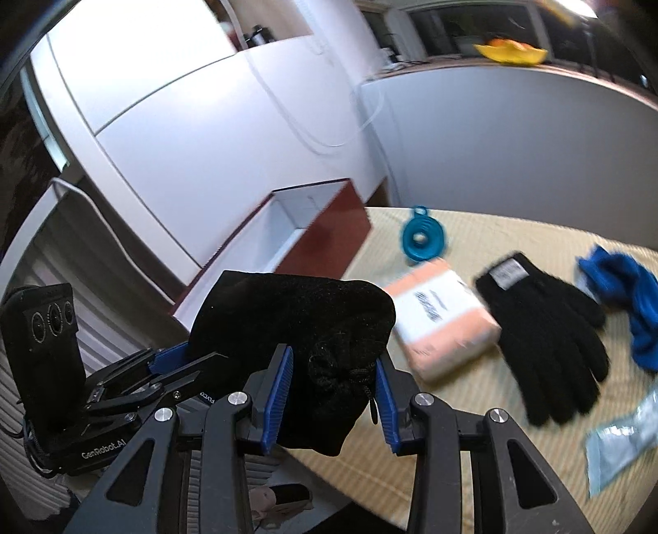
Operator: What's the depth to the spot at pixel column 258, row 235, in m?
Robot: From the viewpoint of this photo, the spot at pixel column 258, row 235 is 0.460 meters away.
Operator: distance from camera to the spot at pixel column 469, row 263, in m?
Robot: The spot at pixel column 469, row 263 is at a depth of 0.288 meters.
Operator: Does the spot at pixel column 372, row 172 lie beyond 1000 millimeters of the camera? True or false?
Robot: false
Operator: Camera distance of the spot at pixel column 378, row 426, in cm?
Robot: From where the picture was taken, the spot at pixel column 378, row 426 is about 21.6 centimeters away.
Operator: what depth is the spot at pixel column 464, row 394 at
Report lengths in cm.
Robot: Looking through the camera, the spot at pixel column 464, row 394 is about 19.9 centimeters away.
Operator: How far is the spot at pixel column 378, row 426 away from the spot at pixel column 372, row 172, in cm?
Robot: The real-world distance between the spot at pixel column 378, row 426 and the spot at pixel column 372, row 172 is approximately 69.6 centimeters.
